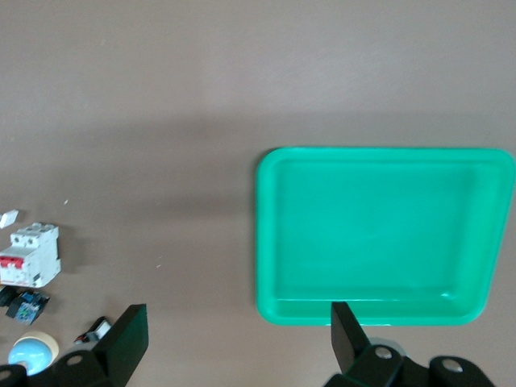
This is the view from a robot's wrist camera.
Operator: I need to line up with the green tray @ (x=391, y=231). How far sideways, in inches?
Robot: 8.0 in to the right
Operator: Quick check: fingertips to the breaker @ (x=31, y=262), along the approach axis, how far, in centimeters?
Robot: 23.6 cm
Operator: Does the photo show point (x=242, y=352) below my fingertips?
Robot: yes
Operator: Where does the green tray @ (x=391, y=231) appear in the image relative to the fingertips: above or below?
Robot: above
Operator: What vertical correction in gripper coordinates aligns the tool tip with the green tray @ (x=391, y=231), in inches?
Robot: 1.0 in down
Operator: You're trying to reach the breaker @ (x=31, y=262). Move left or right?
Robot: left
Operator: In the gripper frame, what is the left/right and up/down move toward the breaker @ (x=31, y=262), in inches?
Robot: 11.2 in to the left and 2.2 in down
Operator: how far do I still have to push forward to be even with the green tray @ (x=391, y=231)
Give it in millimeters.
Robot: 279 mm
